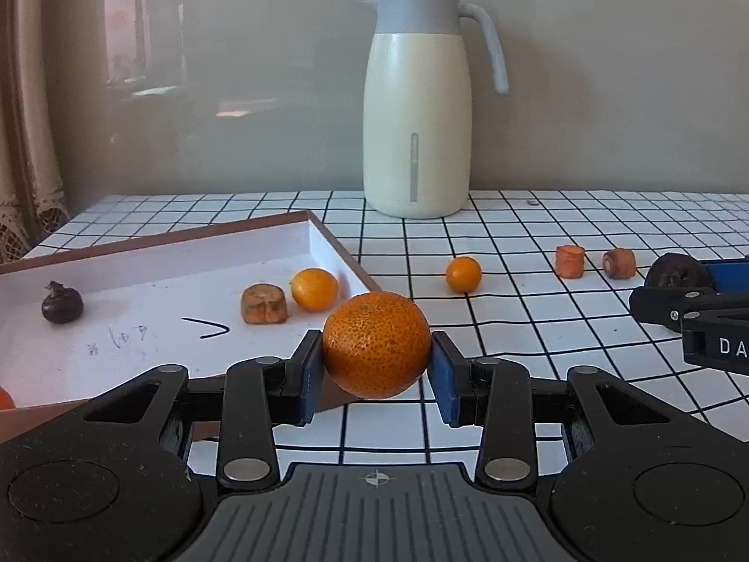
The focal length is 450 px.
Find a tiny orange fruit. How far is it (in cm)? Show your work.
Position in the image: (465, 273)
Edge pixels: (463, 256), (463, 292)
Size in pixels = 292 - 256 = 36 px
Actual size ~ 3.1 cm
Depth = focal length * actual size / size in pixels = 450 * 3.1 / 36 = 38.8 cm
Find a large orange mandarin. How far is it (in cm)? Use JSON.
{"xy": [376, 340], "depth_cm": 13.3}
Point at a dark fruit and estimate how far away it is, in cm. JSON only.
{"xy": [62, 305], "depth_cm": 30.9}
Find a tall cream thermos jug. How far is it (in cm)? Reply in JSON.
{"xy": [419, 72], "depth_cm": 46.4}
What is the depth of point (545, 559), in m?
0.041
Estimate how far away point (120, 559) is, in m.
0.037
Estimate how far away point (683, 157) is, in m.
0.621
